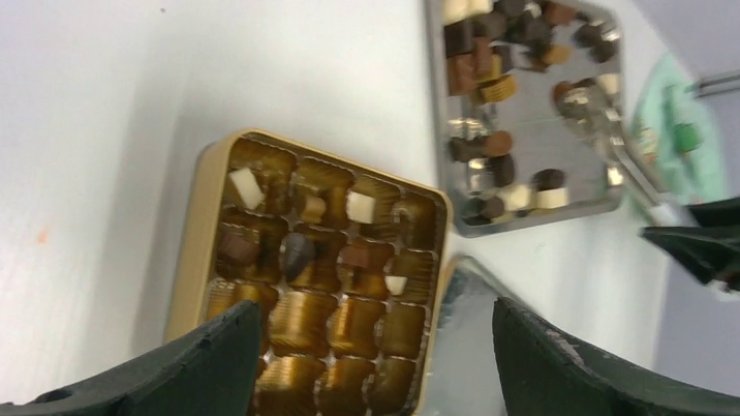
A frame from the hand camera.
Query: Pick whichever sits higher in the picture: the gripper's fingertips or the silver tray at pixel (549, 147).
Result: the silver tray at pixel (549, 147)
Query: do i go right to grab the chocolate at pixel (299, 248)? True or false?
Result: false
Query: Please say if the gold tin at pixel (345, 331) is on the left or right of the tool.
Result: left
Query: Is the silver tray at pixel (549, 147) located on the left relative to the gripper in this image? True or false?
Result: false
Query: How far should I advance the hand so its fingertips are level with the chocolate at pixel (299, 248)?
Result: approximately 4.2in
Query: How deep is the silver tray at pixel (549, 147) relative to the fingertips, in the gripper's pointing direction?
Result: approximately 13.5in
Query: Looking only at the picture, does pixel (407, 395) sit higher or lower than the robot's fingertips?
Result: lower
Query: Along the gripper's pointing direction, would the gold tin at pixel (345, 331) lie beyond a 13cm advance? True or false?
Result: false
